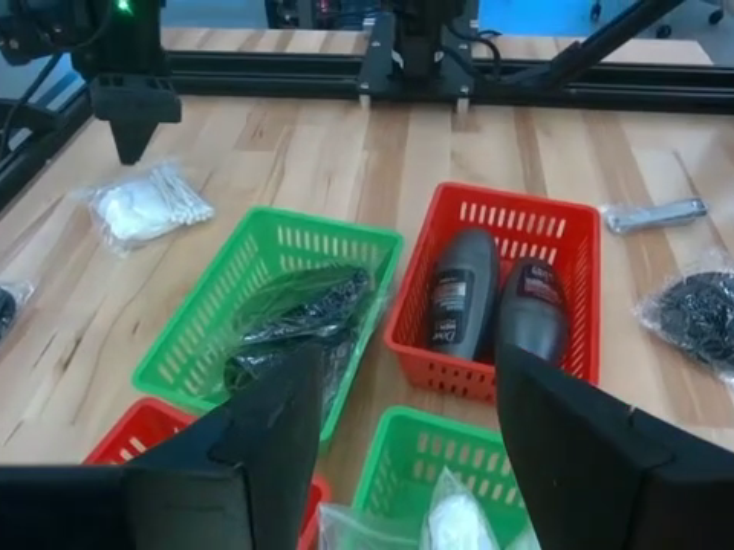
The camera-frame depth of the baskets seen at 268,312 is 11.8 in.
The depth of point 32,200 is 18.0 in.
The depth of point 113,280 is 15.3 in.
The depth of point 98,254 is 16.1 in.
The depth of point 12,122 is 19.7 in.
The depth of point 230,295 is 13.0 in.
